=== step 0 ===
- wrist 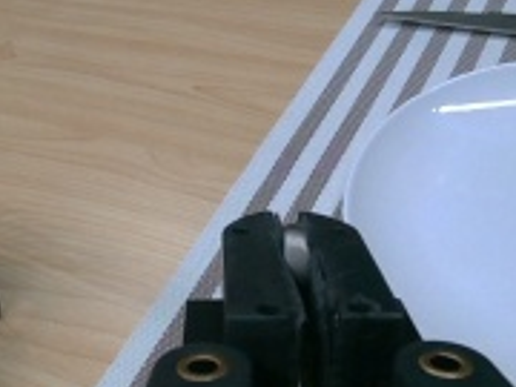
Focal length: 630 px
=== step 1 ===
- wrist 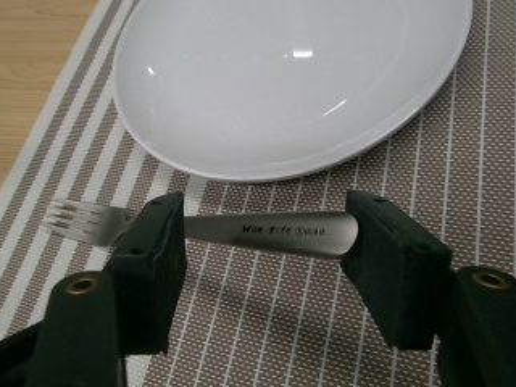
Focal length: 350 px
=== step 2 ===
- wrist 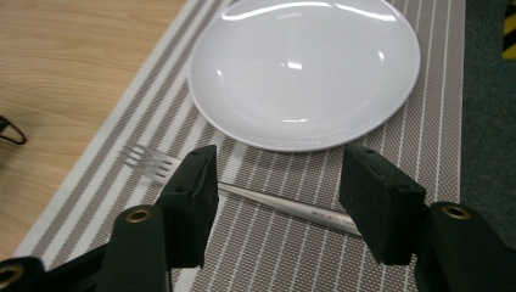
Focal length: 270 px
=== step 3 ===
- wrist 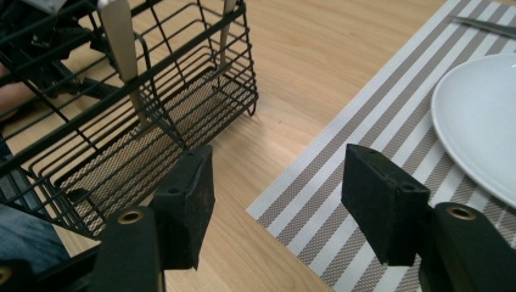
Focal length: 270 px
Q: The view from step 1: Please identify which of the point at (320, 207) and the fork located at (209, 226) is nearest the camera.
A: the fork located at (209, 226)
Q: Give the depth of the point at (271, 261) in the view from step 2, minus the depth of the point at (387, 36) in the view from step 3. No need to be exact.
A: -18cm
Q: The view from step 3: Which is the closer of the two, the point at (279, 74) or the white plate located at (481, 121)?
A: the white plate located at (481, 121)
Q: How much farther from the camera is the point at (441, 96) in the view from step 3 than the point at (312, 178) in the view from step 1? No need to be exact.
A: 9cm
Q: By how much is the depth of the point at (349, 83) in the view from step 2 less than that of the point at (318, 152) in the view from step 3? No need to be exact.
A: 4cm
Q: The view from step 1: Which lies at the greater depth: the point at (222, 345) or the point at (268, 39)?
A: the point at (268, 39)
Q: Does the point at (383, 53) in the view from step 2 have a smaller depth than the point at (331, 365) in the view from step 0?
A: no
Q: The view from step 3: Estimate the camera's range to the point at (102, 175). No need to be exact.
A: approximately 28cm
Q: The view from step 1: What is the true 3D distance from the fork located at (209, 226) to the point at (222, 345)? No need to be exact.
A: approximately 6cm
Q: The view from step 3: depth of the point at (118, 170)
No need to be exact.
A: approximately 27cm
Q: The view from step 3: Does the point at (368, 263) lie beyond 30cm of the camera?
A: no
